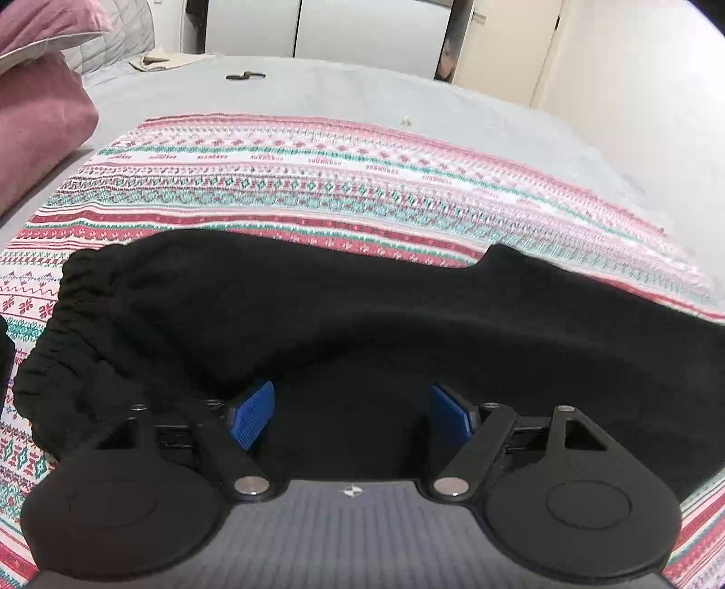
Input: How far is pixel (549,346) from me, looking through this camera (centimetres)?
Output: about 20.3 cm
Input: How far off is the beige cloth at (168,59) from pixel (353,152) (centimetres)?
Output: about 114.9 cm
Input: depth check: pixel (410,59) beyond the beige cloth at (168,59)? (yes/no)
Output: yes
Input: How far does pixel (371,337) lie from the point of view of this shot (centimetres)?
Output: about 17.9 cm
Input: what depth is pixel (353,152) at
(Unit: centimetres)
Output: about 40.0 cm
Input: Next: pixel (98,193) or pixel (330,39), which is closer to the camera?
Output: pixel (98,193)
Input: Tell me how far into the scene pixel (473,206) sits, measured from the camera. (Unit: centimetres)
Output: about 35.8 cm
